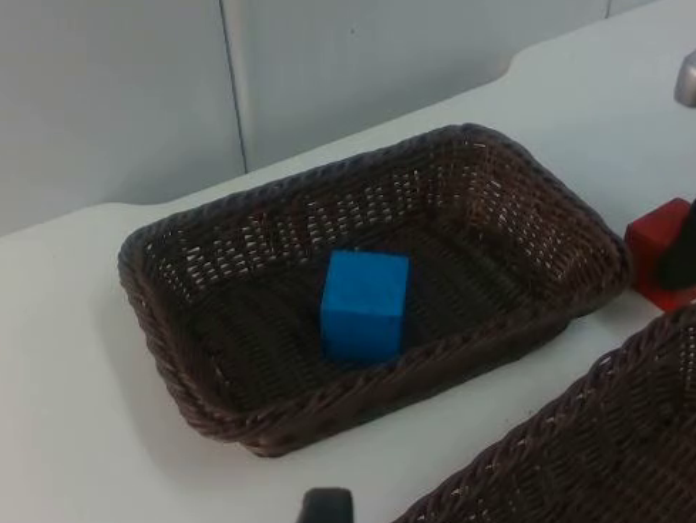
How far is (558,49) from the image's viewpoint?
0.855 metres

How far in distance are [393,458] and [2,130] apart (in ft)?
1.189

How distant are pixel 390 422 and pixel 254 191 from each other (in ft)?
0.603

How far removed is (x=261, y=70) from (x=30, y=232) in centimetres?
22.4

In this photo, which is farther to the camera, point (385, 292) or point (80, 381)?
point (80, 381)

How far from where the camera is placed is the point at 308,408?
46.3 centimetres

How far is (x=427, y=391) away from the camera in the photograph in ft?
1.760

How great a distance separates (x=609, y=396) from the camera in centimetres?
48.0

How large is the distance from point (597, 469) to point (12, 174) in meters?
0.458

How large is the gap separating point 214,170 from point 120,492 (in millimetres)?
323

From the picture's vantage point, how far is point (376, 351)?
1.778 ft

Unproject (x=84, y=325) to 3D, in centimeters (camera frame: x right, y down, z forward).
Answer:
(-18.5, 4.5, 60.6)

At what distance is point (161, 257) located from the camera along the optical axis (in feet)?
1.882

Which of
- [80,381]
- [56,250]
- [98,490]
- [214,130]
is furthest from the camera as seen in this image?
[214,130]

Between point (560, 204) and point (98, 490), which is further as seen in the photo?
point (560, 204)

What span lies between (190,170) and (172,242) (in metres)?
0.170

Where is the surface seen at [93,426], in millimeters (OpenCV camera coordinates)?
(-160, 104, 542)

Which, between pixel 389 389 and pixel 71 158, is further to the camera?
pixel 71 158

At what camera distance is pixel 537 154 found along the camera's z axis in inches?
29.00

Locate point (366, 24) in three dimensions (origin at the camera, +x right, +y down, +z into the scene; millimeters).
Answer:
(15, -196, 742)

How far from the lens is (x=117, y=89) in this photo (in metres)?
0.655

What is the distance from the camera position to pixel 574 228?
57.6 cm

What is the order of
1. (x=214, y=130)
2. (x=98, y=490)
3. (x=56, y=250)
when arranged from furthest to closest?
1. (x=214, y=130)
2. (x=56, y=250)
3. (x=98, y=490)
